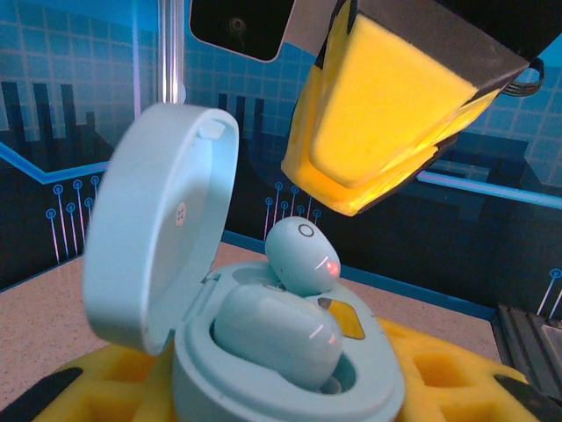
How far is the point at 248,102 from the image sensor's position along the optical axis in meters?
0.698

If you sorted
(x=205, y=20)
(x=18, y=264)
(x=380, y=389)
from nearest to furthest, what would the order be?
(x=380, y=389)
(x=205, y=20)
(x=18, y=264)

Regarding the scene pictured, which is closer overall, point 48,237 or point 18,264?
point 18,264

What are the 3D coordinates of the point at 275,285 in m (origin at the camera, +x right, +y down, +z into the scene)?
(-0.001, 0.018, 0.081)

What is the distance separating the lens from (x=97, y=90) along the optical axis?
0.602 m

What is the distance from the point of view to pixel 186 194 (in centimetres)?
7.3

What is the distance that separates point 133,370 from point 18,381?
430 millimetres

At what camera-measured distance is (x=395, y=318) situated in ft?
1.801

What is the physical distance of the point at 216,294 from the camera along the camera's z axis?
0.067 m

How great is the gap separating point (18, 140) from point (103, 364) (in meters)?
0.583

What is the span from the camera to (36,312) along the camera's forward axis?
473 millimetres

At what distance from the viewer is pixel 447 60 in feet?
0.264

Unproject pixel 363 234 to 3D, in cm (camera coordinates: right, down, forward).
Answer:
(16.6, 4.8, 68.3)

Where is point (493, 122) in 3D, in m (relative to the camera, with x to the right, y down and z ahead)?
(0.344, -0.142, 0.547)

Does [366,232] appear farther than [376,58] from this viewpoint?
Yes

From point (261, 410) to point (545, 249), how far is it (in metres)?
0.687

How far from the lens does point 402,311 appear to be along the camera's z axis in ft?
1.870

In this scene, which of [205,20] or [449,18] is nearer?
[449,18]

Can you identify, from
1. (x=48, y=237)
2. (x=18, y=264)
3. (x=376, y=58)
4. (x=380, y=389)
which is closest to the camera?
(x=380, y=389)

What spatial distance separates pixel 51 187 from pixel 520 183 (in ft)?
2.555

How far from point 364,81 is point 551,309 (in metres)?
0.707

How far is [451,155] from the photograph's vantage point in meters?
0.584
